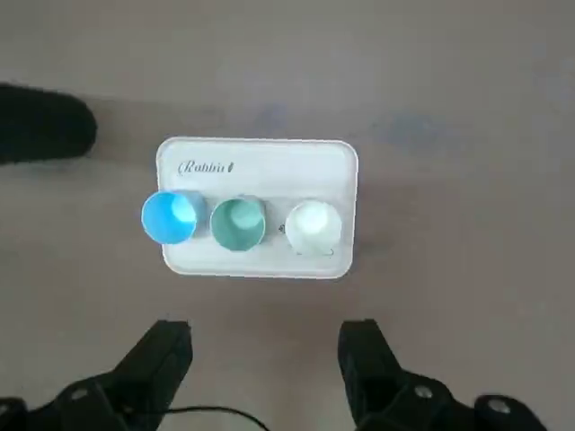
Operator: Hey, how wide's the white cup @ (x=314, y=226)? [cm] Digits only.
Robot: 8.9
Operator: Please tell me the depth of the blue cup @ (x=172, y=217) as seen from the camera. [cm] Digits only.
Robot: 52.6
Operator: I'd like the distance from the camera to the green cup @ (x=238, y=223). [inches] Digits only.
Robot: 21.6
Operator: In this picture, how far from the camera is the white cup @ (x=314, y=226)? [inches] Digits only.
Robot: 22.0
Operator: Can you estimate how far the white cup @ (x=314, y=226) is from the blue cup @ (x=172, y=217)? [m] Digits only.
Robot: 0.220
